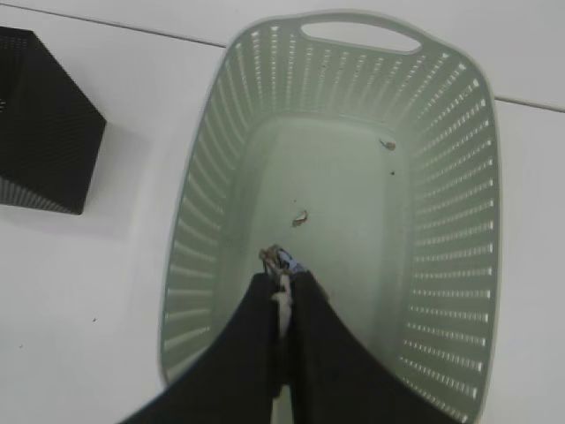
**How far does the surface at (440,330) sit from the surface at (63,186)? Reply in plain English.**
~9.3 inches

**the depth at the surface at (440,330)? Reply in plain English.**
Roughly 9.4 inches from the viewpoint.

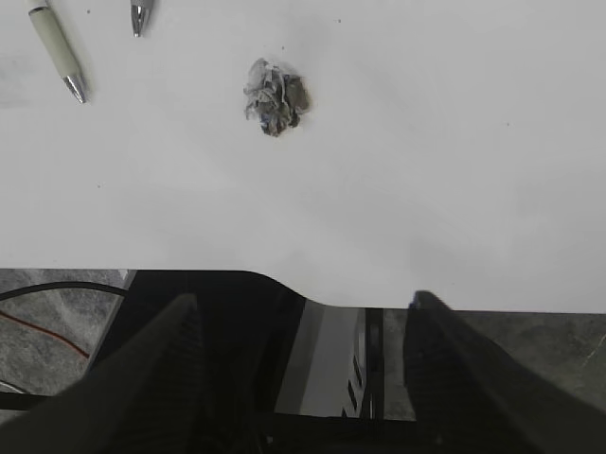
**How far does the surface at (383,354) sit from the surface at (512,128)? Reply in plain English.**
~38.1 inches

**the depth at the surface at (49,379)? Reply in plain English.**
Roughly 48.9 inches from the viewpoint.

